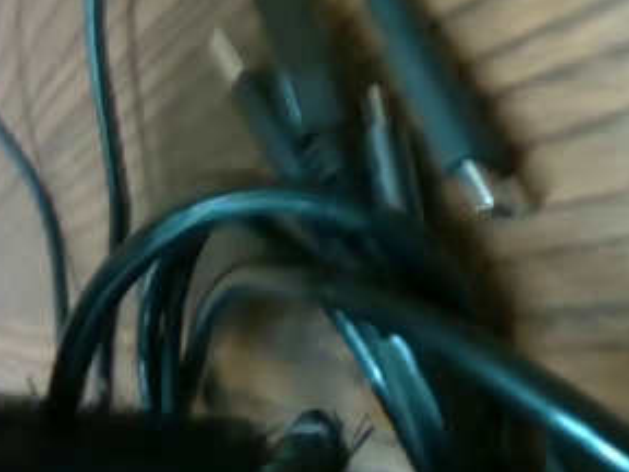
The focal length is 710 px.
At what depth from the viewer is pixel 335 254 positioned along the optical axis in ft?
0.358

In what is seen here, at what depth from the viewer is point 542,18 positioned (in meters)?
0.089

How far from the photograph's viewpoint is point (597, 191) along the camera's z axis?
85 mm

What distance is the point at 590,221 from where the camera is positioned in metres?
0.087

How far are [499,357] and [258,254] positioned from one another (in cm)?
6.8

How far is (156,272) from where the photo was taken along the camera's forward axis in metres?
0.155

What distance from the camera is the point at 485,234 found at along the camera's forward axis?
0.102 m

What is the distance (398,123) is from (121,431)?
0.062 metres

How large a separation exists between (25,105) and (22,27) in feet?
0.087

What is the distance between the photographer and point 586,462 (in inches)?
2.98

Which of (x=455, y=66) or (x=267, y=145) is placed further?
(x=267, y=145)

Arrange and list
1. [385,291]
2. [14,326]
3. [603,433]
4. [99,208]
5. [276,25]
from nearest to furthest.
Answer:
[603,433] → [385,291] → [276,25] → [99,208] → [14,326]

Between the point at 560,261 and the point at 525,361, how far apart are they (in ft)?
0.060

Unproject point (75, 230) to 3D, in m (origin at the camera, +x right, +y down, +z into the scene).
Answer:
(-0.072, -0.002, 0.238)

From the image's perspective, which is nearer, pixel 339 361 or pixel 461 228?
pixel 461 228

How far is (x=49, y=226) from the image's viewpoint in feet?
0.831

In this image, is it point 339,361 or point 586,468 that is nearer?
point 586,468

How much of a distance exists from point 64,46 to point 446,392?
178 mm

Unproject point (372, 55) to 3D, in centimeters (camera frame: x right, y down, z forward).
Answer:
(1.0, -3.0, 11.6)

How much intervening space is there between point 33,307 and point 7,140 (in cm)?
6.1

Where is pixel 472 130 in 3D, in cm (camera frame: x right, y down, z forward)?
(2.2, -1.5, 9.6)

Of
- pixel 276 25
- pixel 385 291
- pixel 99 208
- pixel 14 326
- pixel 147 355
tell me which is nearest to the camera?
pixel 385 291

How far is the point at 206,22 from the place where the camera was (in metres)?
0.158
